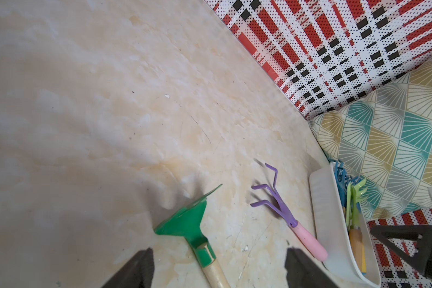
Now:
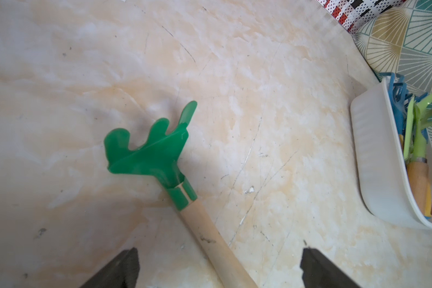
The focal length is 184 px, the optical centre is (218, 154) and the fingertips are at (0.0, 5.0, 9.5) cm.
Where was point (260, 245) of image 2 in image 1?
out of view
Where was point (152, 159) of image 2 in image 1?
[184, 224]
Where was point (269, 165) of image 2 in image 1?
[258, 227]
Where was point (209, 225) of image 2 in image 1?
[224, 280]
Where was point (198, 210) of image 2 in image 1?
[217, 267]
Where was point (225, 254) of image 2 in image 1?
out of view
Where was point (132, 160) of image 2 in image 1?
[171, 225]
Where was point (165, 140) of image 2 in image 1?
[194, 208]
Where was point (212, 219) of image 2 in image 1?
[224, 275]
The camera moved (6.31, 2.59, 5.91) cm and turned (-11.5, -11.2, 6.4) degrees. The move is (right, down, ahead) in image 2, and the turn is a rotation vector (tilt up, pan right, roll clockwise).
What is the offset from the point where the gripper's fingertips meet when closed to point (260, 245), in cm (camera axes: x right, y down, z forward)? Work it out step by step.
Match in image 1: out of view, so can't triangulate
Depth by eye ≈ 18.6 cm
Right of the camera ≈ 4.2 cm
Down from the camera ≈ 8.5 cm
From the fingertips = (right, down, depth) - fingertips = (4.2, 8.5, 18.6) - (0.0, 5.0, 9.5) = (4.2, 3.5, 9.1) cm
Between the fingers? no
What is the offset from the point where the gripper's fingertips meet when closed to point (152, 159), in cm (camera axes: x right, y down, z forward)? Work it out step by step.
Match in image 1: (184, 224)
Lens distortion: small
With the camera's turn undone = (184, 224) rotated by (11.5, 11.2, -6.4) degrees = (227, 185)
Shift in x = 227 - 152 = 75 px
Pixels from centre = 227 - 218 = 9 px
Depth = (focal length * move right - pixels from centre * move ahead) / shift = (184 * 6.31 - 9 * 5.91) / 75 = (1161.04 - 53.19) / 75 = 1107.85 / 75 = 14.8 cm
Right of the camera = (x - centre x) * depth / focal length = (152 - 218) * 14.8 / 184 = -5.3 cm
Down from the camera = (y - centre y) * depth / focal length = (159 - 154) * 14.8 / 184 = 0.4 cm
From the fingertips = (right, down, depth) - fingertips = (-5.3, 0.4, 14.8) - (0.0, 5.0, 9.5) = (-5.3, -4.6, 5.3) cm
Between the fingers? no
